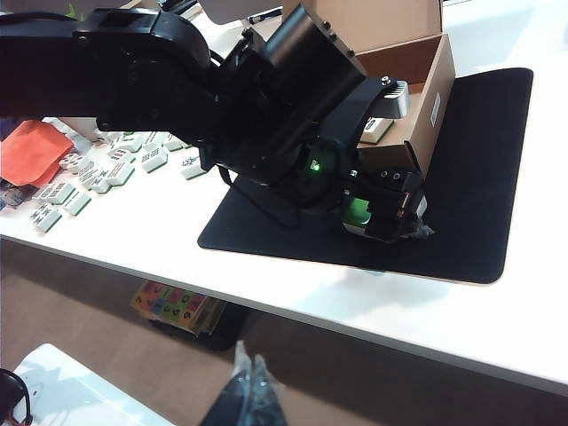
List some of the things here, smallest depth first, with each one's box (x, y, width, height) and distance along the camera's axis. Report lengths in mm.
- black mat: [198, 68, 334, 215], 393 mm
- orange cloth: [0, 120, 73, 67], 907 mm
- box of colorful blocks: [130, 280, 96, 56], 1271 mm

